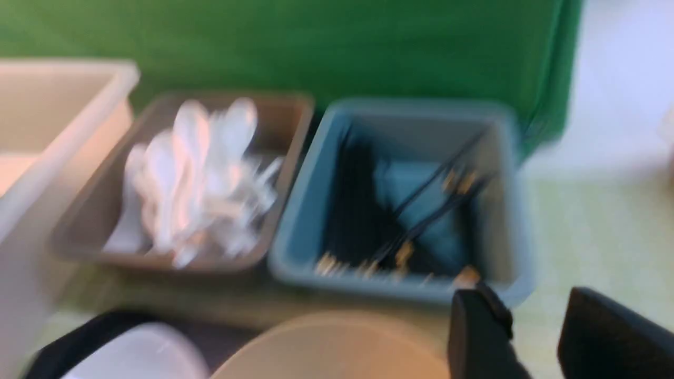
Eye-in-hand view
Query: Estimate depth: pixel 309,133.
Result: Looks like 58.6 cm.
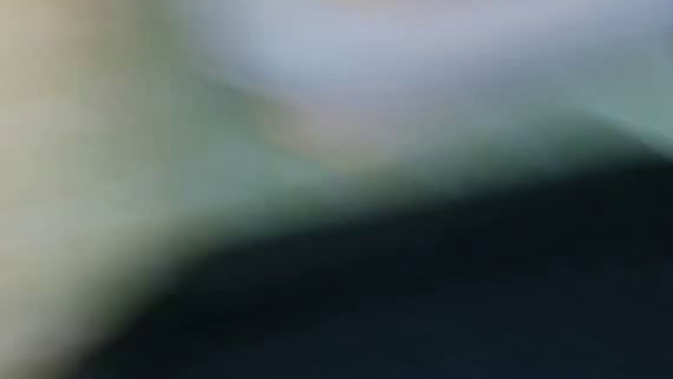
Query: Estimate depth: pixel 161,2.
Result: Looks like 46.6 cm.
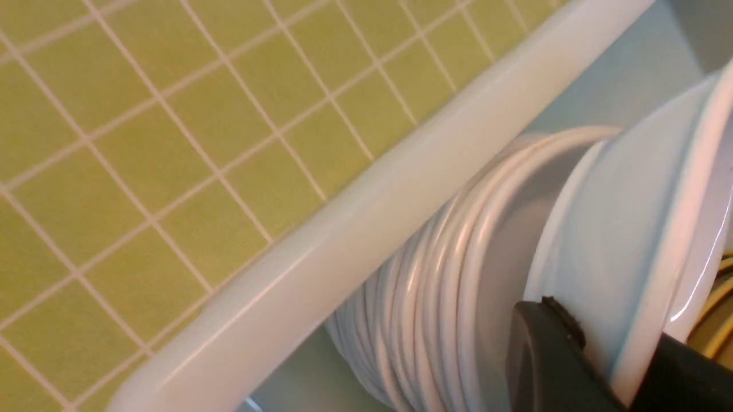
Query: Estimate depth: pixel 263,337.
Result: Looks like 12.9 cm.
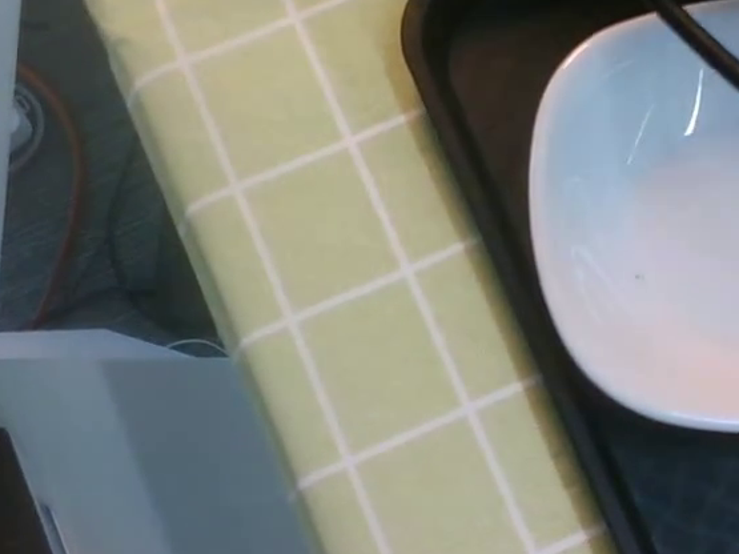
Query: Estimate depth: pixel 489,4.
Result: Looks like 39.9 cm.
